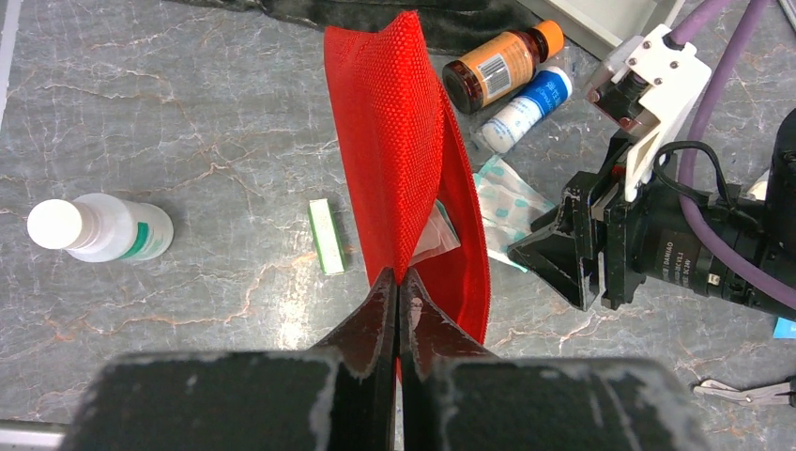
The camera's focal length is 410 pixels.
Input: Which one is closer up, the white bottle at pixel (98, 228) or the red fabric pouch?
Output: The red fabric pouch is closer to the camera.
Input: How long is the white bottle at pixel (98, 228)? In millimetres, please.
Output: It's about 101 millimeters long.
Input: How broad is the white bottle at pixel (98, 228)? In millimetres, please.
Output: It's about 45 millimeters across.
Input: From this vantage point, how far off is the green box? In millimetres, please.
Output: About 308 millimeters from the camera.
